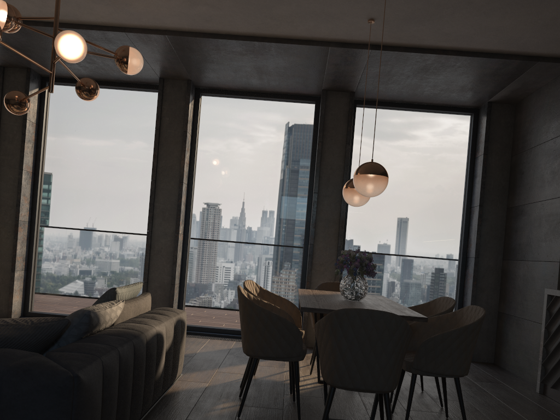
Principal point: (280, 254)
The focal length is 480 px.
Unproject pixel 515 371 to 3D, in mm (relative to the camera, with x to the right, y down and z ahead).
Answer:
(2471, 1229, 5058)

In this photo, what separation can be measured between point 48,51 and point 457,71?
4.25 meters

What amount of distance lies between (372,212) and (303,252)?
968mm

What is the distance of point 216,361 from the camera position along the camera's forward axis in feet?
15.0

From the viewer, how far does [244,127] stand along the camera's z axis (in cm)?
593

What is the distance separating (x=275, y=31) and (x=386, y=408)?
11.1 feet

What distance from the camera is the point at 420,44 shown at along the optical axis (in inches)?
172

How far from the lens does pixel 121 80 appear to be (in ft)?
19.3

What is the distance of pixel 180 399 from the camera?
3.39 metres

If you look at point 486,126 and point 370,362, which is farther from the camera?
point 486,126

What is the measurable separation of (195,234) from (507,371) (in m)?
3.89

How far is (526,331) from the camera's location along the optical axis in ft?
16.1

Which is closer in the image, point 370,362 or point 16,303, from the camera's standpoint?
point 370,362

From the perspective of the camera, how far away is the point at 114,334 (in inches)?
99.5

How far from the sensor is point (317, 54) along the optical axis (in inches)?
183

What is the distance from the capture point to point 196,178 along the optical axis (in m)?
5.95

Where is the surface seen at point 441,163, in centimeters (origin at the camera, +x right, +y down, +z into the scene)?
(197, -110, 588)

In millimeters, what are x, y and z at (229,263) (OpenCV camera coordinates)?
(-623, 111, 5946)

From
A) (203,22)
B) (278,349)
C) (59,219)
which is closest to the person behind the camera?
(278,349)

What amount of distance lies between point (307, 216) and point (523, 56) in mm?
2754

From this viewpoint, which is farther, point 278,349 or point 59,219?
point 59,219

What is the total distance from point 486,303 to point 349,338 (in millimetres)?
3696

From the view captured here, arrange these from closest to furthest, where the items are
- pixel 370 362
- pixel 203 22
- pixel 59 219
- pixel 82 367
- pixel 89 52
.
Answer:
pixel 82 367, pixel 370 362, pixel 89 52, pixel 203 22, pixel 59 219
